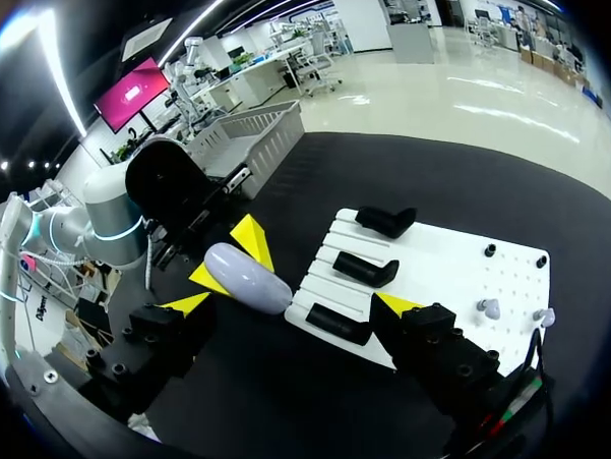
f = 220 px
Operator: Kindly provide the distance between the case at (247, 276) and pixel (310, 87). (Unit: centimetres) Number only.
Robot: 355.1
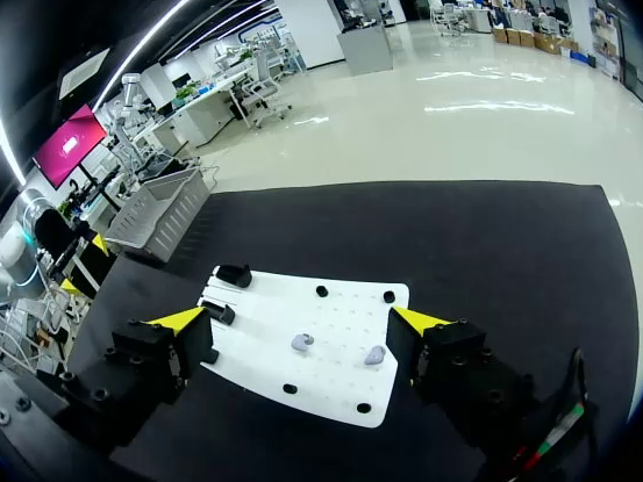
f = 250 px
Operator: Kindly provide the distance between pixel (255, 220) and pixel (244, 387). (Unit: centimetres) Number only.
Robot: 28.7
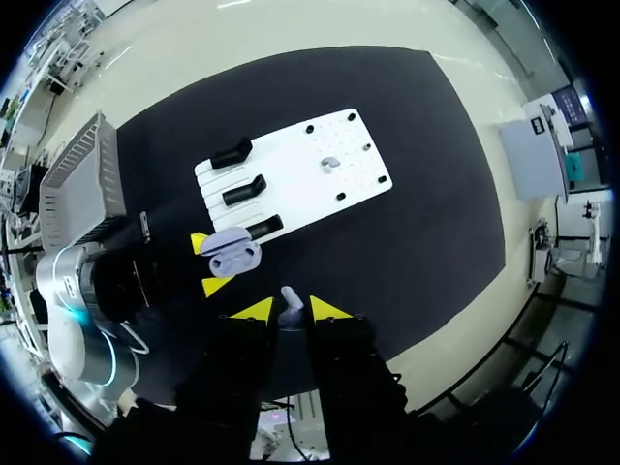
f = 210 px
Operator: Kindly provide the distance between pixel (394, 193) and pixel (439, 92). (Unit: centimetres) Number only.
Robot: 32.4
